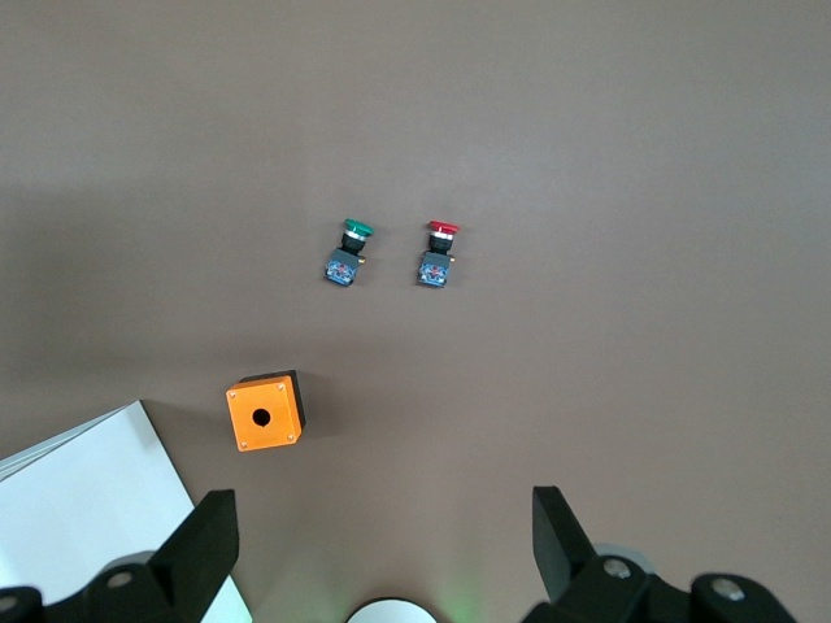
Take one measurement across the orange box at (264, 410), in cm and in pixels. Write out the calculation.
Actual size ≈ 8.7 cm
Edge pixels: (231, 418), (302, 403)
Size in the image = sqrt((302 - 231)^2 + (418 - 403)^2) = 73 px
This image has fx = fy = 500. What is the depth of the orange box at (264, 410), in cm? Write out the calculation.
Distance from the camera = focal length * actual size / size in the image = 500 * 8.7 / 73 = 59.6 cm
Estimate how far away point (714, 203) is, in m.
0.643
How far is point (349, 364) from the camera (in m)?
0.664
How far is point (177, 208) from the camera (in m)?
0.631
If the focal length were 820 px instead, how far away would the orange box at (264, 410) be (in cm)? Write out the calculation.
Distance from the camera = focal length * actual size / size in the image = 820 * 8.7 / 73 = 97.7 cm
